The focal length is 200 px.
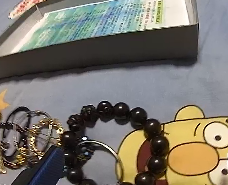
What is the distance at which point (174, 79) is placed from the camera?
0.177 metres

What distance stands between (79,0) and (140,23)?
16.4 centimetres

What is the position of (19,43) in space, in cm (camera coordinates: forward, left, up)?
(33.1, 17.1, 8.5)

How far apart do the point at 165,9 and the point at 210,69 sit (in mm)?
136

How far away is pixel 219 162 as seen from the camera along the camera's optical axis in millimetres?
127

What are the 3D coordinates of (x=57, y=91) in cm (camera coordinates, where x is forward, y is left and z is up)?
(21.1, 6.0, 0.1)

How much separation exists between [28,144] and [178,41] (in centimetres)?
17.5

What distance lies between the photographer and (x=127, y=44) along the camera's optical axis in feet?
0.604

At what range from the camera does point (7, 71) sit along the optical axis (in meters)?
0.250

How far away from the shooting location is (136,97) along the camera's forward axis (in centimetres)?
17.8

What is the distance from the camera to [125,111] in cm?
16.6

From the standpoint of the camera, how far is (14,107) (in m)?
0.224

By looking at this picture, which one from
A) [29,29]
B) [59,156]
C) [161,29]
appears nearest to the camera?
[59,156]

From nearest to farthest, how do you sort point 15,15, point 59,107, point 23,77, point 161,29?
point 161,29 → point 59,107 → point 23,77 → point 15,15

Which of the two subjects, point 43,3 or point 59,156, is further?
point 43,3

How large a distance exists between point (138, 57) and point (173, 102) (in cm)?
5.7

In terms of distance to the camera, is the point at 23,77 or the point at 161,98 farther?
the point at 23,77

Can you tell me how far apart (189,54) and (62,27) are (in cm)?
22.0

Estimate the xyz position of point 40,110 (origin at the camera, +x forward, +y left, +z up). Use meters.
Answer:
(0.204, 0.077, -0.018)

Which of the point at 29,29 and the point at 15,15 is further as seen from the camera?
the point at 15,15

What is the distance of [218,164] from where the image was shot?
4.97 inches

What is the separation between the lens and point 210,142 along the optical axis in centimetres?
13.8

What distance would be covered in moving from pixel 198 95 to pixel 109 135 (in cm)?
8.2
